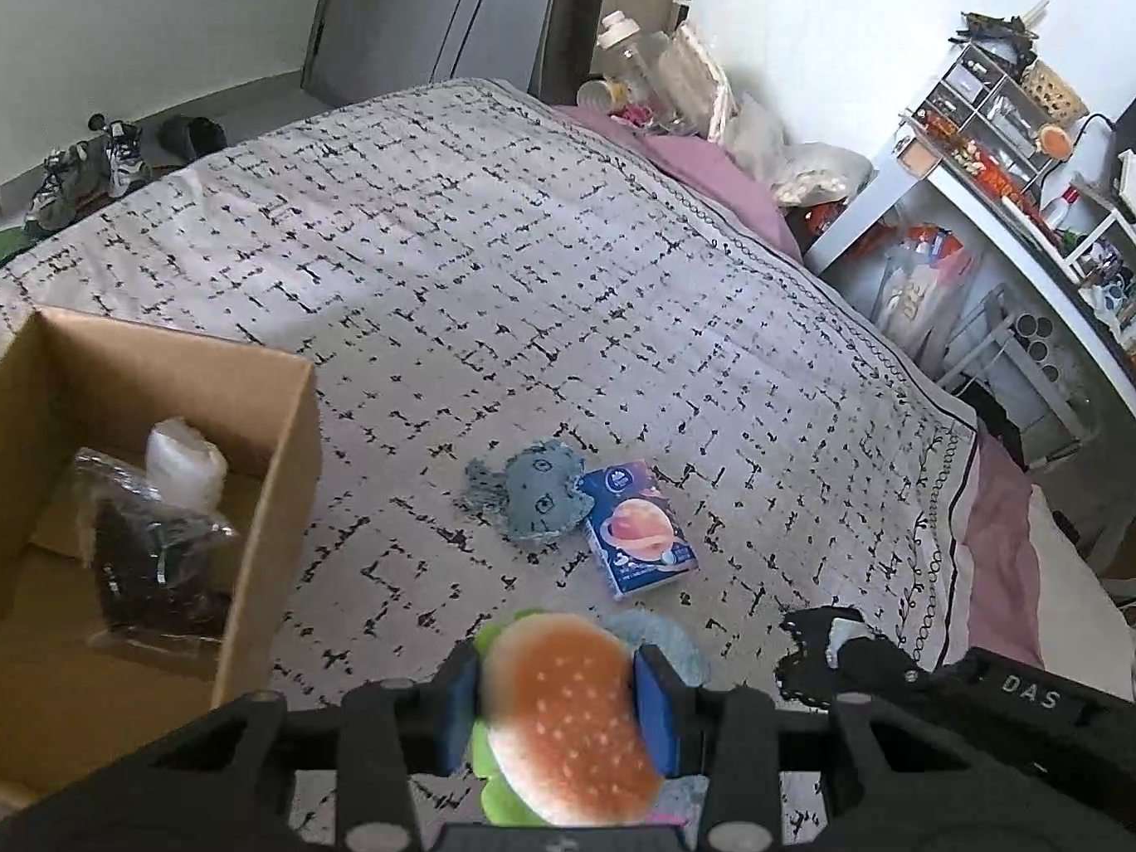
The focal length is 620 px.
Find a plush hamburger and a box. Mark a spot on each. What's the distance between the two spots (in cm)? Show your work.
Plush hamburger: at (563, 734), depth: about 11.8 cm
Box: at (637, 539), depth: about 32.7 cm
Gap in the image plane: about 5.0 cm
Depth gap = 32.7 - 11.8 = 20.9 cm
Total distance = sqrt(gap in the image plane^2 + depth gap^2) = sqrt(5.0^2 + 20.9^2) = 21.5 cm
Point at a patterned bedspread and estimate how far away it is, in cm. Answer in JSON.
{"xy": [485, 277], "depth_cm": 44.3}
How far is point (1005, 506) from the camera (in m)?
0.56
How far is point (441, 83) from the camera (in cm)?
60.4
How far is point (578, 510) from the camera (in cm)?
32.6
